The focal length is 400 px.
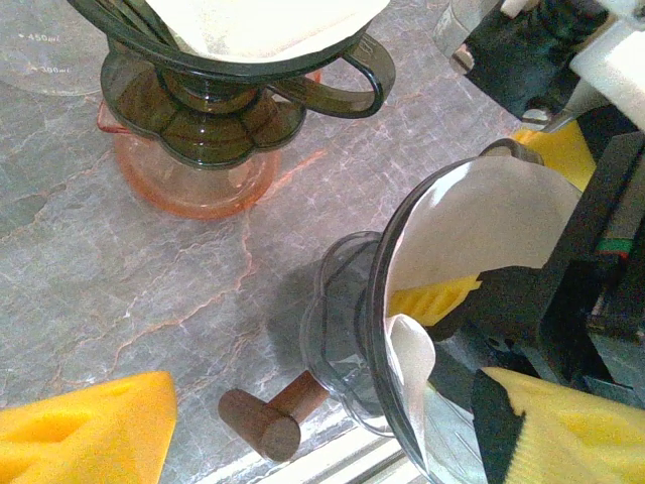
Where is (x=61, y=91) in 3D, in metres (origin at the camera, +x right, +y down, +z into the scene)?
(-0.163, -0.097, 0.250)

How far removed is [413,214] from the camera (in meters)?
0.115

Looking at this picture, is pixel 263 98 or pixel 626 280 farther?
pixel 263 98

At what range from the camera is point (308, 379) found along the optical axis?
0.189m

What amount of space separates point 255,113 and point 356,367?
12.3 cm

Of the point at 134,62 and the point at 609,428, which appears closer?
the point at 609,428

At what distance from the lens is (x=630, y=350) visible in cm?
7.8

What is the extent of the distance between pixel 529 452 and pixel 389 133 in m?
0.285

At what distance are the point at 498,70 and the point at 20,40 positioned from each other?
0.293 m

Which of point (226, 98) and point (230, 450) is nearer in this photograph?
point (226, 98)

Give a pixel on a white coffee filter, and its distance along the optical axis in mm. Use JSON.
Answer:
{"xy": [485, 217], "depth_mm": 131}

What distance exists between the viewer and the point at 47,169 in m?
0.238

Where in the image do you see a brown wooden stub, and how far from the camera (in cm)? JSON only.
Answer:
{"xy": [264, 417], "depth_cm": 17.4}

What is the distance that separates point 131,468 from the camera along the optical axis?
0.075 m

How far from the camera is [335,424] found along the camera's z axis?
262 mm

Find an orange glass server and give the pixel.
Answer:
(196,187)

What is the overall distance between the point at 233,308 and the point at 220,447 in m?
0.083

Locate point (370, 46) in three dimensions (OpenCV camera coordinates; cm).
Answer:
(1.8, -6.7, 13.5)

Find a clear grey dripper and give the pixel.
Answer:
[339,333]

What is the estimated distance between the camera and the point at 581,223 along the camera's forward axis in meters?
0.097

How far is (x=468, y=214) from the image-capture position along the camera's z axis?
128 millimetres
